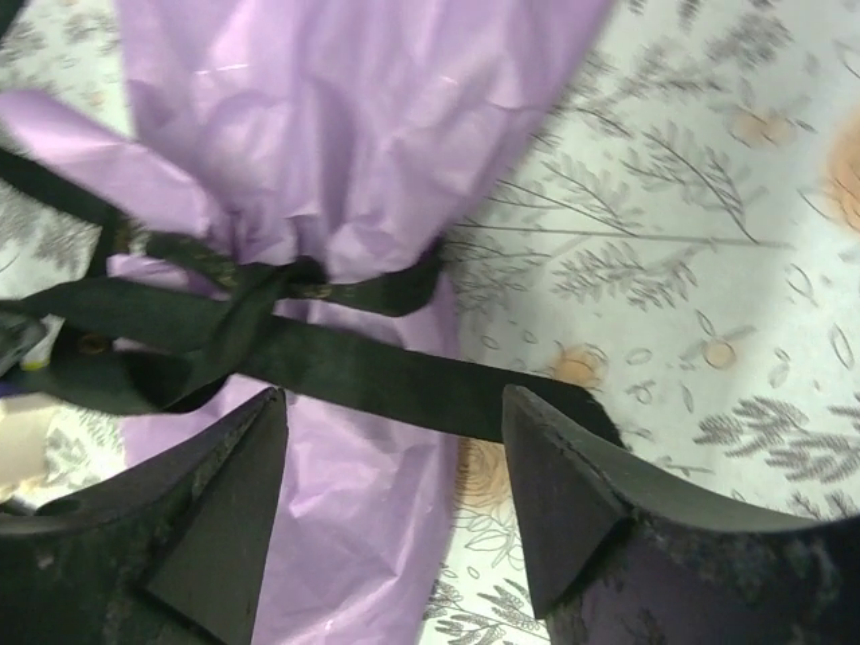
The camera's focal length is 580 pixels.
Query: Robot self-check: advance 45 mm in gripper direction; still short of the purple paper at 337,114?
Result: Yes
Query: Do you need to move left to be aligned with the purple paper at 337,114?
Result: Yes
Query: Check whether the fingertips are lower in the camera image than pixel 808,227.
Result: Yes
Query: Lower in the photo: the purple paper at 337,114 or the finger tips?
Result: The finger tips
